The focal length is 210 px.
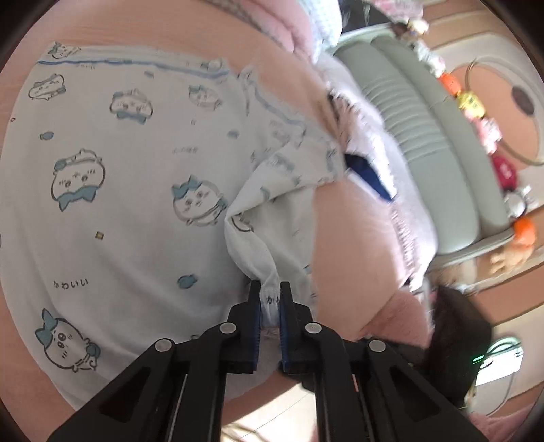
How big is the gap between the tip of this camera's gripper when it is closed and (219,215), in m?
0.058

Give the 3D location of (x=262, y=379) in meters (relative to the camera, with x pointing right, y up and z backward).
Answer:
(-0.005, -0.111, -0.129)

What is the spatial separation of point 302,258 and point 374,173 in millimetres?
324

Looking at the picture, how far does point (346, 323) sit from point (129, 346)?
22.9 cm

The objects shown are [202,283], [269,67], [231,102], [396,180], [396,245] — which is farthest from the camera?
[396,180]

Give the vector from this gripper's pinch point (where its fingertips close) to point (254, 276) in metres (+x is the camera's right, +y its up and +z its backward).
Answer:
(-0.009, 0.007, 0.003)

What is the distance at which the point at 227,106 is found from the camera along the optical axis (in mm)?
194

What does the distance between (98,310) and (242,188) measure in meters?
0.130

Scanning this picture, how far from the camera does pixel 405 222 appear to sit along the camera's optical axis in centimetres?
51.0

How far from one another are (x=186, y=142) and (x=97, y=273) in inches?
4.50

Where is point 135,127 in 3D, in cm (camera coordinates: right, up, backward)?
(-9.8, 7.7, -11.7)

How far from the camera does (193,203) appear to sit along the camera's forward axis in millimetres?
131

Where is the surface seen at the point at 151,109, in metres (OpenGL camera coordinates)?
(-0.096, 0.099, -0.129)

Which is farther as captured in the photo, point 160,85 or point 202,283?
point 160,85

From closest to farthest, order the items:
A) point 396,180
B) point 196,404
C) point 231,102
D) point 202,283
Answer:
1. point 196,404
2. point 202,283
3. point 231,102
4. point 396,180

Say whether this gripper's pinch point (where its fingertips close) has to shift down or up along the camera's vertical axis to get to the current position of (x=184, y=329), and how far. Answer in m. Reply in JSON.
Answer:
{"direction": "down", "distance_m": 0.021}

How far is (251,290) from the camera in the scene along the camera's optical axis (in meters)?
0.112

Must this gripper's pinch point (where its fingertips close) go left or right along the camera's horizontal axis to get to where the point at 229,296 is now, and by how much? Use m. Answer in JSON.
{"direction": "left", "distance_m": 0.025}

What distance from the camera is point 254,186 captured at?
0.161 m

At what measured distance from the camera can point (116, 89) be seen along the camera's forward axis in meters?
0.109

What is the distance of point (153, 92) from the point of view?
0.441 ft

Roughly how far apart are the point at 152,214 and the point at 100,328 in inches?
2.87

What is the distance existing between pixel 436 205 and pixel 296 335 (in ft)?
3.240

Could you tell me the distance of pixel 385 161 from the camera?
0.440m

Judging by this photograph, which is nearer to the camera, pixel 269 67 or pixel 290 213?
pixel 290 213

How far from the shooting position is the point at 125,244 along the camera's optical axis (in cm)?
9.5

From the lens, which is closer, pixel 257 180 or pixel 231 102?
pixel 257 180
